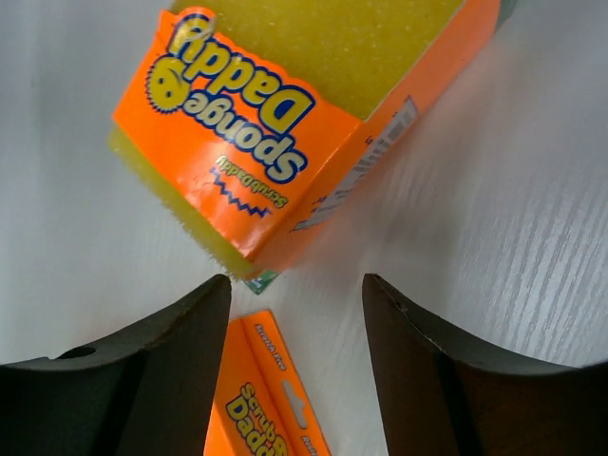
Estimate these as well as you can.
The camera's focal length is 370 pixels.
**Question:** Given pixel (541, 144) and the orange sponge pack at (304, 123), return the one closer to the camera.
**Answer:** The orange sponge pack at (304, 123) is closer.

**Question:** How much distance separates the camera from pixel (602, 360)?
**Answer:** Approximately 13.9 cm.

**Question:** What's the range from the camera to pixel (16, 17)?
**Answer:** It's about 22.2 cm away.

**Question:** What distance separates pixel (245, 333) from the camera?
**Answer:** The depth is 19.0 cm.

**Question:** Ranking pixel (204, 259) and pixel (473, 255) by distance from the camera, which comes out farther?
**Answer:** Farther: pixel (204, 259)

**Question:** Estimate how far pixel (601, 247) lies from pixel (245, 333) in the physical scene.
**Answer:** ~15.6 cm

